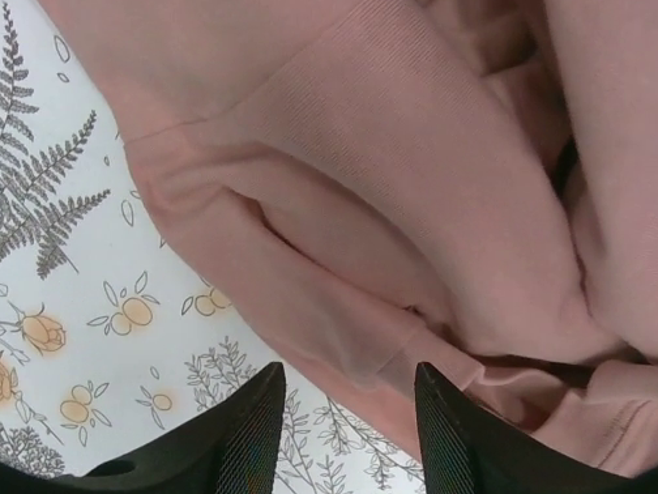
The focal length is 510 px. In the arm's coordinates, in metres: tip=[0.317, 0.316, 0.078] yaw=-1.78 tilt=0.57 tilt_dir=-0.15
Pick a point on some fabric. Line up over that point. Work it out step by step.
Fabric: at (357, 144)
Going straight down, the gripper lands at: (350, 353)
Offset right in the picture ≈ 0.003 m
Offset up in the picture ≈ 0.063 m
Picture right, in the arm's axes = (cos(yaw), sin(yaw)) = (cos(-1.78), sin(-1.78)) = (-0.208, -0.978)
Picture up, in the arm's axes = (-sin(yaw), cos(yaw)) = (0.978, -0.208)
Move = offset right × picture right + offset up × picture up = 0.003 × (-0.208, -0.978) + 0.063 × (0.978, -0.208) = (0.061, -0.016) m
Target = tip + move = (0.317, 0.316) + (0.061, -0.016) = (0.378, 0.300) m
Distance to move = √(0.061² + (-0.016)²) = 0.063 m
Already lined up (within 0.02 m)? 0.063 ≥ 0.02, so no
